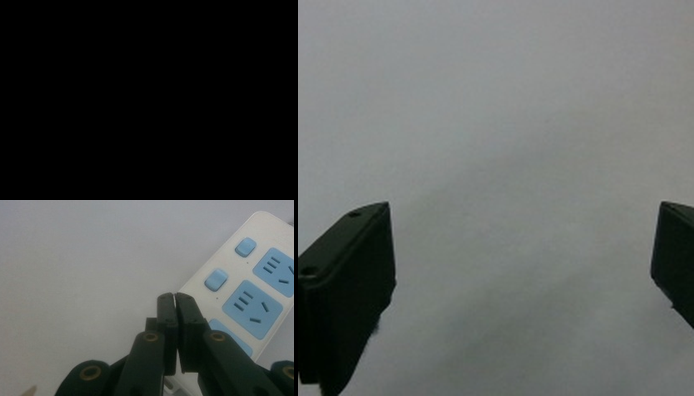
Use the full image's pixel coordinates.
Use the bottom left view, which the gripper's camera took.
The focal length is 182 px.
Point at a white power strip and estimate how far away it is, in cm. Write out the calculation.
Location: (269, 275)
Edge pixels: (219, 250), (292, 305)
Span in the image = sqrt((292 - 219)^2 + (305 - 250)^2) = 91 px
Physical span ≈ 6.9 cm
Depth = focal length * physical span / span in the image = 182 * 6.9 / 91 = 13.8 cm
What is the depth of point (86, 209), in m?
0.203
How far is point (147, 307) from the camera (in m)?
0.162
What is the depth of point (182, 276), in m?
0.174
